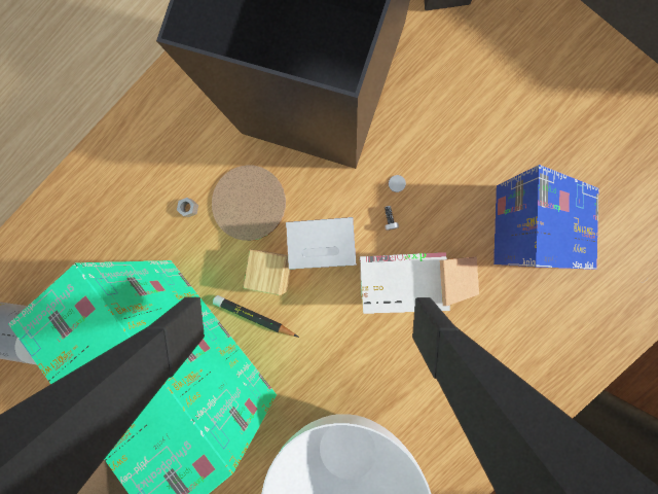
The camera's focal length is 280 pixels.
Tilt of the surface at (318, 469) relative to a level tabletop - 49°
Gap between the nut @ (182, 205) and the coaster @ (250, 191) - 18 millimetres
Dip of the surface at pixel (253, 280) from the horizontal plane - 0°
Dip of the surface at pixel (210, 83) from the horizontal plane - 90°
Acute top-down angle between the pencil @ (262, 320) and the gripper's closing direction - 22°
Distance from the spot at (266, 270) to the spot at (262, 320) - 63 millimetres
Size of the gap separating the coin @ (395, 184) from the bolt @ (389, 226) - 18 millimetres
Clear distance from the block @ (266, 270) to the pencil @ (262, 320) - 26 millimetres
